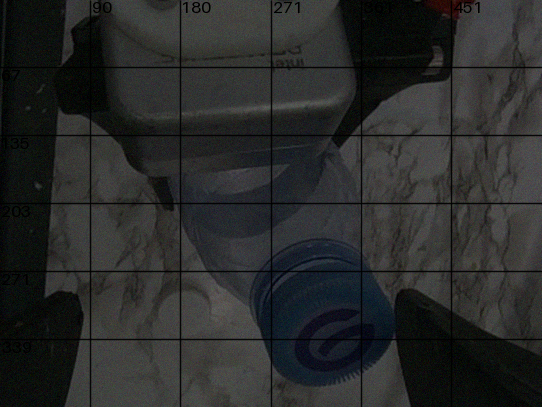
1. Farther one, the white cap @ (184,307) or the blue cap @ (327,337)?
The white cap.
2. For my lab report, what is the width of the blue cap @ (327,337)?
2.9 cm.
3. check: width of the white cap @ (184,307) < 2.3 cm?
No.
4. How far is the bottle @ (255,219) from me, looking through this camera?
15.1 cm.
